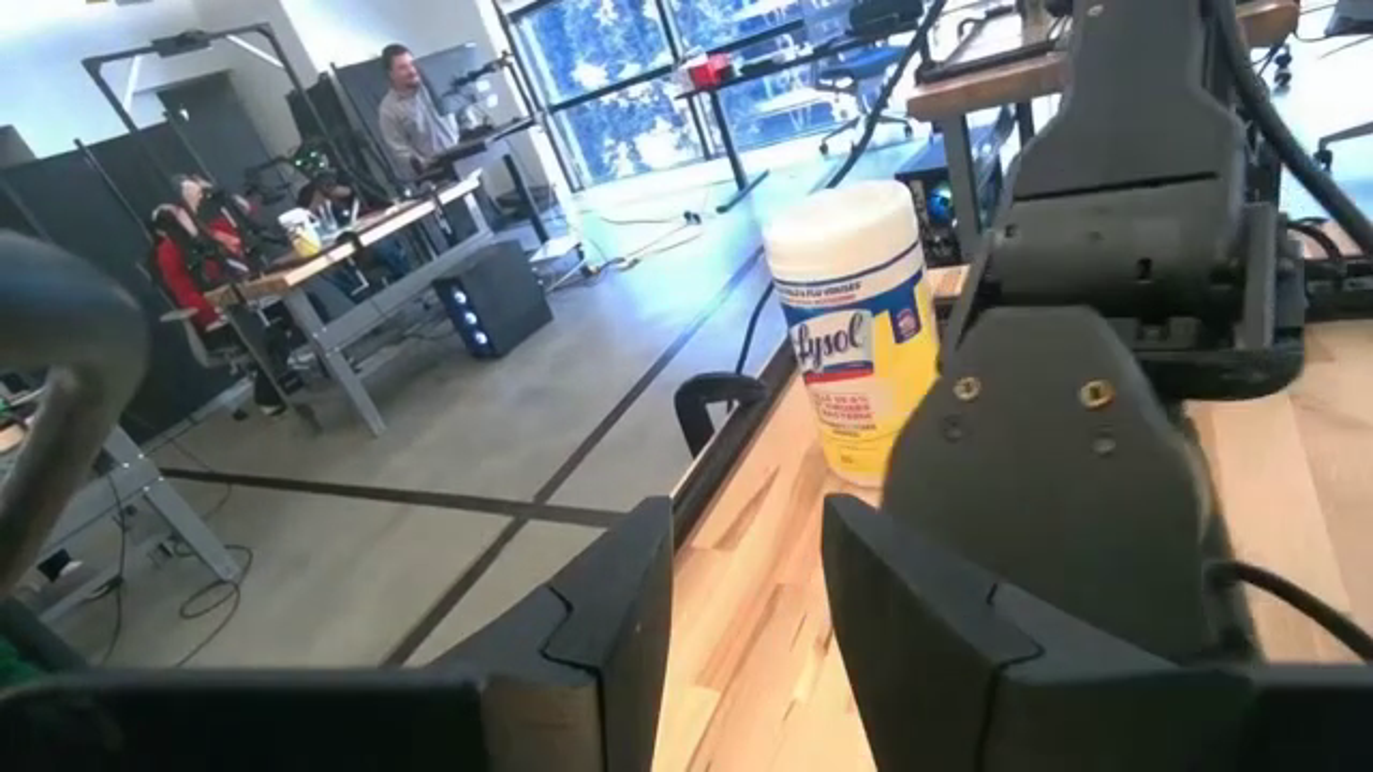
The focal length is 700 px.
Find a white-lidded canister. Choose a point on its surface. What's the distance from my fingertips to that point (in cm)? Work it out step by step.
Where the fingertips would meet: at (755, 514), depth ≈ 11.0 cm
White-lidded canister: at (846, 256), depth ≈ 45.0 cm
Forward = object depth − fingertip depth = 45.0 − 11.0 = 34.0 cm
Right of the fingertips ≈ 9.1 cm
Down from the fingertips ≈ -10.8 cm
Straight-line distance = √(forward² + right² + down²) = √(34.0² + 9.1² + (-10.8)²) = 36.8 cm
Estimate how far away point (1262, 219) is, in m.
0.182
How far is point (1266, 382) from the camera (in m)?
0.159
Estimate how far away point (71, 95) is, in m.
3.582
